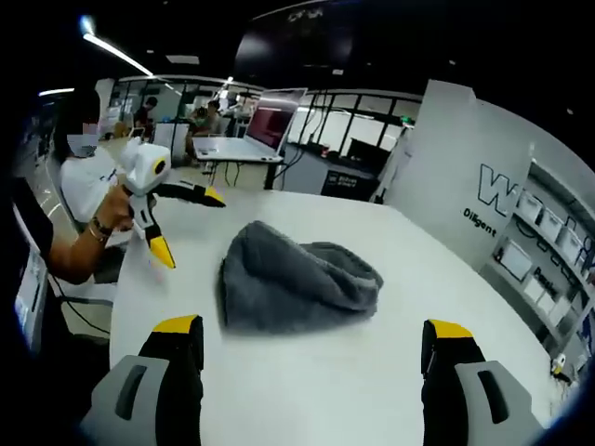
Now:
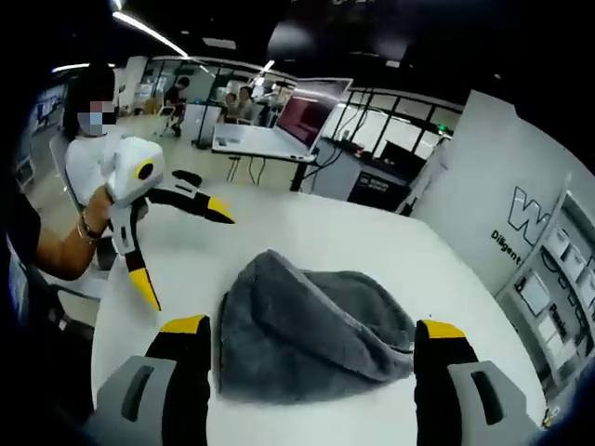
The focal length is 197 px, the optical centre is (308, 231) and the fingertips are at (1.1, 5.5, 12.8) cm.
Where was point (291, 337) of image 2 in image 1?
[277, 277]
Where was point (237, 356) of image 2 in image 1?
[237, 293]
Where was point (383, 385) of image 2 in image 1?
[357, 317]
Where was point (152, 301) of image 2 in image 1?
[169, 261]
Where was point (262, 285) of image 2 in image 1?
[251, 244]
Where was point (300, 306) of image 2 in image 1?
[282, 254]
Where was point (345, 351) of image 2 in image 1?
[320, 286]
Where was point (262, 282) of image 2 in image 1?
[251, 242]
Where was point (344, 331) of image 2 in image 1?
[317, 270]
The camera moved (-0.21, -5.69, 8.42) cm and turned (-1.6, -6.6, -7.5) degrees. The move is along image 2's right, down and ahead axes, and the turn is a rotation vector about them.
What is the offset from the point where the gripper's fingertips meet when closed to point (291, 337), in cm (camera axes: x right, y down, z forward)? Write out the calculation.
In image 1: (277, 277)
Lens distortion: too large to triangulate
Estimated depth ≈ 17.6 cm
Right of the camera ≈ -1.7 cm
Down from the camera ≈ 10.6 cm
From the fingertips = (right, down, depth) - fingertips = (-1.7, 10.6, 17.6) - (1.1, 5.5, 12.8) = (-2.8, 5.1, 4.8) cm
Is that point where the fingertips would close? no
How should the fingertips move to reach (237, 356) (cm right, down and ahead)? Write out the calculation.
In image 1: (237, 293)
Lens distortion: too large to triangulate
Estimated depth ≈ 14.7 cm
Right of the camera ≈ -6.6 cm
Down from the camera ≈ 11.6 cm
From the fingertips = (right, down, depth) - fingertips = (-6.6, 11.6, 14.7) - (1.1, 5.5, 12.8) = (-7.7, 6.1, 1.9) cm
Is that point where the fingertips would close? no
